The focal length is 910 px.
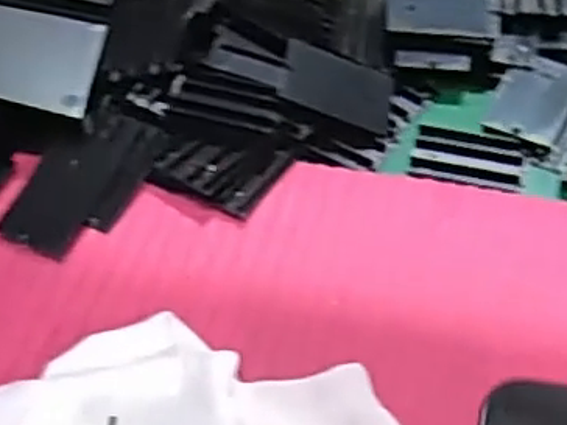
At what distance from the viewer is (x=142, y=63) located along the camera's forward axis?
45.0 centimetres

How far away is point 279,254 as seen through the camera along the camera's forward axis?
0.397 m

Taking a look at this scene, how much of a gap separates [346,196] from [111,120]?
0.116 metres

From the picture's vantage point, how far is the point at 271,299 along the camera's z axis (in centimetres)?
38.4

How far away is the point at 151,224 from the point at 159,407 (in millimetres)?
98

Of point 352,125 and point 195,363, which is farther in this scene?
point 352,125

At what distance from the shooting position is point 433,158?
16.89 inches

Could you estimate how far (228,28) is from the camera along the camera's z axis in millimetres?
463

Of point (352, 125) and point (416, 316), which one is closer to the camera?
point (416, 316)

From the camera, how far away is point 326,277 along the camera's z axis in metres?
0.390

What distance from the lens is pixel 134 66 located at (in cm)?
44.9

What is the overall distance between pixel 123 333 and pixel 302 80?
0.494ft

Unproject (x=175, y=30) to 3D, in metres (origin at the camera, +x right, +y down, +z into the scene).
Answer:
(-0.054, -0.091, 0.459)

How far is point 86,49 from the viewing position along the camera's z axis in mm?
448

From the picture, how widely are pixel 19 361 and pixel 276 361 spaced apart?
4.15 inches

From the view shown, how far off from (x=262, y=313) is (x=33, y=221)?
0.373ft

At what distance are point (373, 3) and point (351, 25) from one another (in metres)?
0.019

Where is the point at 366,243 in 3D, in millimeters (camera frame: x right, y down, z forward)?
(37, 14, 400)

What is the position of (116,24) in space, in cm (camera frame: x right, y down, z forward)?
(-8.3, -9.3, 45.8)

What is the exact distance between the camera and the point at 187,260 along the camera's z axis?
400 mm
